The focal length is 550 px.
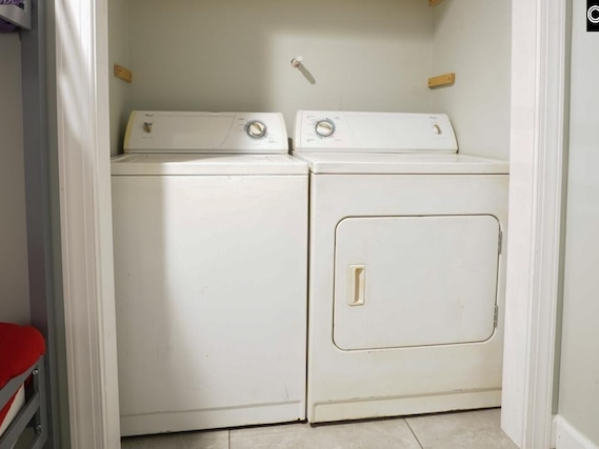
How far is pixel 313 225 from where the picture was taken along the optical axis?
1.66 m

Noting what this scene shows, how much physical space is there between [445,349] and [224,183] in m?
0.89

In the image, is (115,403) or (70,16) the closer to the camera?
(70,16)

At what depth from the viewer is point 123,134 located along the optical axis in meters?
2.14

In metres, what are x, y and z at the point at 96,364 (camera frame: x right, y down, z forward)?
(-0.52, 0.36, 1.40)

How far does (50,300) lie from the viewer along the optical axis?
133 cm

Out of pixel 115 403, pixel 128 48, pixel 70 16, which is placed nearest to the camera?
pixel 70 16

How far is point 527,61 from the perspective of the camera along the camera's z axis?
4.99 ft

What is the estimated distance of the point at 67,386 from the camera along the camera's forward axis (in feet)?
4.58

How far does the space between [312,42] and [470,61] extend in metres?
0.68

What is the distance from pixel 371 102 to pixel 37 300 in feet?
5.43

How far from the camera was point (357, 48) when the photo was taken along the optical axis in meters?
2.42

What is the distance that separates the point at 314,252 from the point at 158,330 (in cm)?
52

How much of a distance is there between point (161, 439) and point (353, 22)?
72.0 inches

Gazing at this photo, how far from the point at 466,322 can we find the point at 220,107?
1328 mm

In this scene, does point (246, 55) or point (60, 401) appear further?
point (246, 55)

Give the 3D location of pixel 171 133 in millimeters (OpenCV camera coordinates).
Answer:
(-487, -348, 2087)

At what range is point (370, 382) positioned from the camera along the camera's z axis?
69.2 inches

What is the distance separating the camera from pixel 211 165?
161cm

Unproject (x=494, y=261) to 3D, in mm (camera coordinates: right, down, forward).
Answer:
(636, 120, 1775)

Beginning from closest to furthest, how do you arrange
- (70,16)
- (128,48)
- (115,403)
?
(70,16) < (115,403) < (128,48)

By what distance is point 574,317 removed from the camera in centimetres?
151

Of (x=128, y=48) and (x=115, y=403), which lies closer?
(x=115, y=403)
